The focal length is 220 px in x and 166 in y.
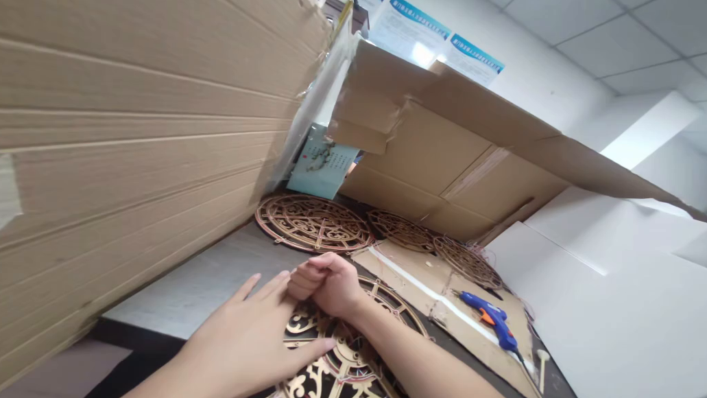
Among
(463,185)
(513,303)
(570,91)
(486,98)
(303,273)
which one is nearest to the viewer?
(303,273)

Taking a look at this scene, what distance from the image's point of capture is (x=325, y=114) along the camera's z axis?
57.3cm

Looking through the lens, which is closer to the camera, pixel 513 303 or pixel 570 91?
pixel 513 303

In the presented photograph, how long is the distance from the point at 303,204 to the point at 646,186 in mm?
866

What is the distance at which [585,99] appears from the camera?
1671mm

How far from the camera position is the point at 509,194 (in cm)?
67.3

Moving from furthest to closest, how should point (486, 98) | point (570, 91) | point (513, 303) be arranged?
point (570, 91) → point (513, 303) → point (486, 98)

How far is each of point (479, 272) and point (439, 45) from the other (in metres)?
2.21

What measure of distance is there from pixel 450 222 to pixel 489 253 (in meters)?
0.21

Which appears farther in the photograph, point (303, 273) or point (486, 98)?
point (486, 98)

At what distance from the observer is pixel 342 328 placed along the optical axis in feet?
0.99

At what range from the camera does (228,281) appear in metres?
0.32

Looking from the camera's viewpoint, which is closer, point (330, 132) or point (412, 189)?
point (330, 132)

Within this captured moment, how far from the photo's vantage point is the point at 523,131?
1.573ft

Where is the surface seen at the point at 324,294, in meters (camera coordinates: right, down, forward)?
(-0.035, 0.163, 0.297)

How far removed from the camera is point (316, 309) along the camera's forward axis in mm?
314

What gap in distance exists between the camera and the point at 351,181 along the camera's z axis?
0.75 m

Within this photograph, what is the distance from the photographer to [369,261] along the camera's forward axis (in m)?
0.47

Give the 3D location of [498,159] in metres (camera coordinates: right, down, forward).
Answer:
(0.449, -0.164, 0.618)

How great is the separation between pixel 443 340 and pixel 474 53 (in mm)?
2434

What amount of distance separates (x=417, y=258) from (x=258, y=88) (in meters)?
0.55

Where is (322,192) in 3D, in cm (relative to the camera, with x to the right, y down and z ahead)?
(-8.8, -2.7, 67.3)

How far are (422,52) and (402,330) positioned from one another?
2379 mm
